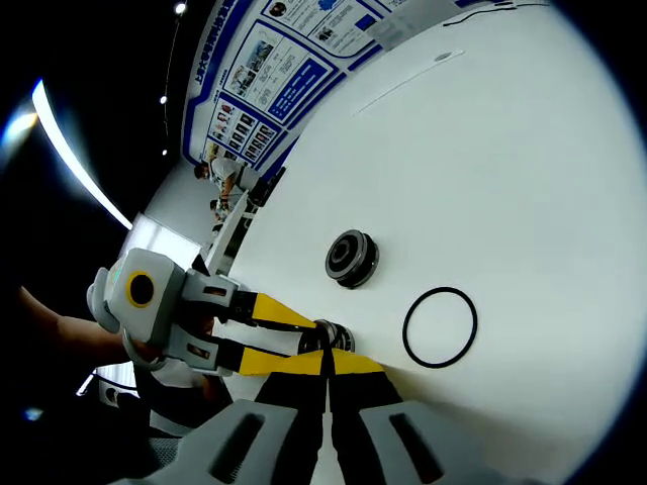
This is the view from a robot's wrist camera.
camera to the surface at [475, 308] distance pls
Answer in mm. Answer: The camera is 83 mm from the surface at [475, 308].
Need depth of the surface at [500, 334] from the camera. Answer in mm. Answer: Maybe 66 mm.
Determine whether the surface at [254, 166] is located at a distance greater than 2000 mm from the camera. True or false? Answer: true
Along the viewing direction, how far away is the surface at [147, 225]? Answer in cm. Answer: About 328.5 cm.
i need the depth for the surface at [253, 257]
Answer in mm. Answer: The depth is 452 mm.
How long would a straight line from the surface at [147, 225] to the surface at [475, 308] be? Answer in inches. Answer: Approximately 198.4 in.
